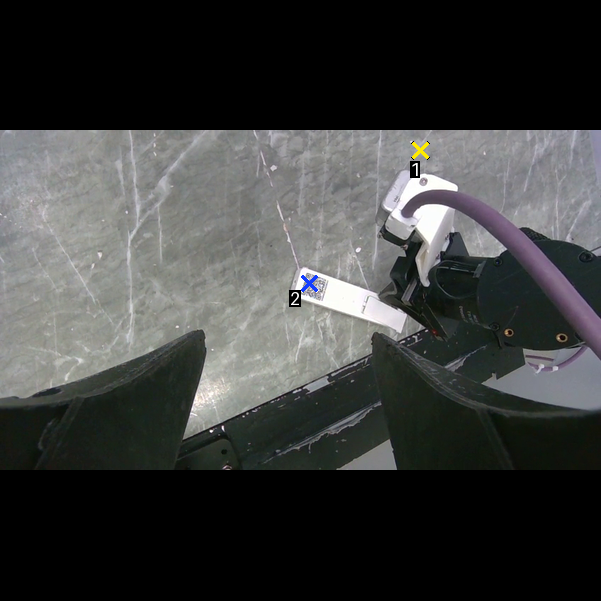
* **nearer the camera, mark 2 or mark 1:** Mark 2.
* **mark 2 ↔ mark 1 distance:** 255 millimeters.
